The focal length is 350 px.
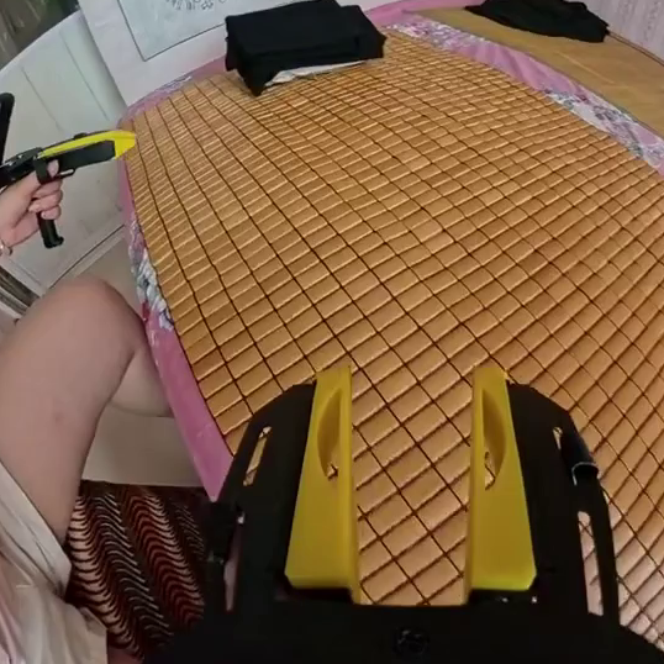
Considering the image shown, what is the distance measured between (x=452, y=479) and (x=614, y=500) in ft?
0.584

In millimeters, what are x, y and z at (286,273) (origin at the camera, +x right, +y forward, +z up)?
(-60, 455, 76)

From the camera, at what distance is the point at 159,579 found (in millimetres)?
445

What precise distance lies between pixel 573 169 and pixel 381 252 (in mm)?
390

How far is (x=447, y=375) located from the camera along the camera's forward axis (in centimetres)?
35.1

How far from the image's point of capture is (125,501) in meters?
0.519

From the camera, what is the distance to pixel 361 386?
0.361 m

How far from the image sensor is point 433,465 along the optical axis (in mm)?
309

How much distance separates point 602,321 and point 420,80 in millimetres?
668

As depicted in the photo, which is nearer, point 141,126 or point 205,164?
point 205,164

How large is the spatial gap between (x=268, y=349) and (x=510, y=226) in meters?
0.362

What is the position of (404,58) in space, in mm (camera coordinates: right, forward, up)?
(143, 745, 717)

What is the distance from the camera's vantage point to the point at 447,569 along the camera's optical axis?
26.0cm

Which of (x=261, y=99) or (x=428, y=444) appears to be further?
(x=261, y=99)

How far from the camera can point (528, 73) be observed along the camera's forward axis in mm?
665

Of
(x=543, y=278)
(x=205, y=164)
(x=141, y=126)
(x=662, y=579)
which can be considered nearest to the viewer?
(x=662, y=579)

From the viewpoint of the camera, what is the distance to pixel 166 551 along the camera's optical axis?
19.56 inches

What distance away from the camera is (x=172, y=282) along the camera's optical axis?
49.8 cm

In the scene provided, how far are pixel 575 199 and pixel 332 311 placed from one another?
421mm

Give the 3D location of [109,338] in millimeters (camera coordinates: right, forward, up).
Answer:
(-342, 485, -2)

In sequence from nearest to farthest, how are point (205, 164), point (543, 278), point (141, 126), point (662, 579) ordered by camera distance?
point (662, 579) → point (543, 278) → point (205, 164) → point (141, 126)

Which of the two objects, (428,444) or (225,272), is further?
(225,272)

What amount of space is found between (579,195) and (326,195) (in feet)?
1.325
